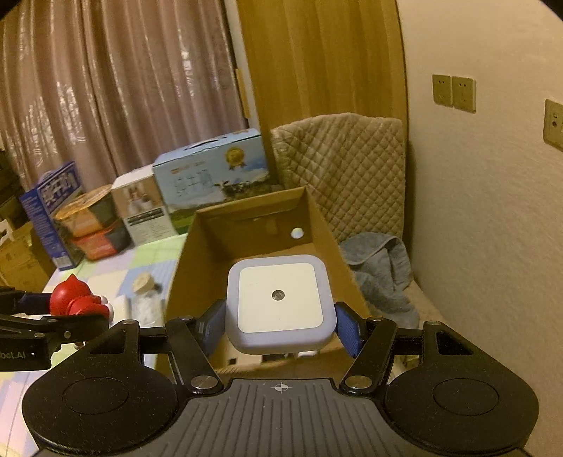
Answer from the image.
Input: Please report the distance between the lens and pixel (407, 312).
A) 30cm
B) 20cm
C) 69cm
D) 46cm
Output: C
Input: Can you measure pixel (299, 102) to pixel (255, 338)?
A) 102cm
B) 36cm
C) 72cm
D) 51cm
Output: C
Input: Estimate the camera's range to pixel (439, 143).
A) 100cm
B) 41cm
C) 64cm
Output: C
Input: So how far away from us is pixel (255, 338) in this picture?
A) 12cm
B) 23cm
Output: A
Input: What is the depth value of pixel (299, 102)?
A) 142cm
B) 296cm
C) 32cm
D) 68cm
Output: D
